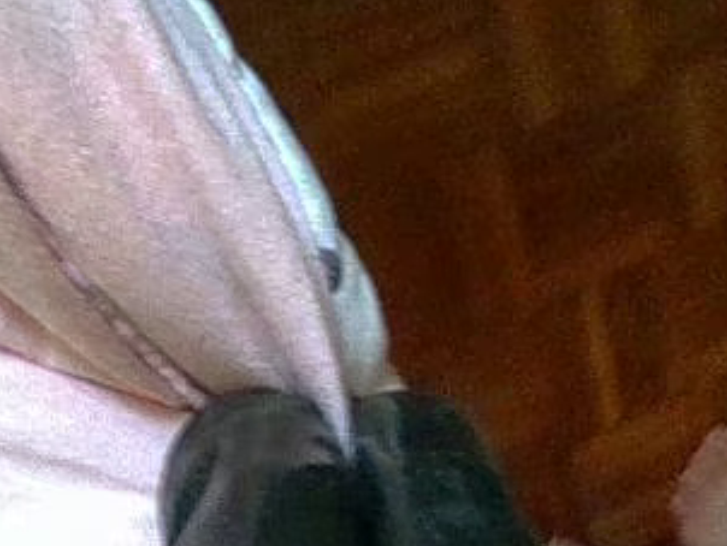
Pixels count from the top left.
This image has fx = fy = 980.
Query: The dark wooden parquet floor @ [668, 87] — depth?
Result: 861 mm.
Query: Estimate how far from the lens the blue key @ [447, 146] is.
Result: There isn't a blue key in this view.
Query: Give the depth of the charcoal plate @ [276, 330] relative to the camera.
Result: I can't tell, because I don't see any charcoal plate.
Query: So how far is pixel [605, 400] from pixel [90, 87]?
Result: 845 mm or so.
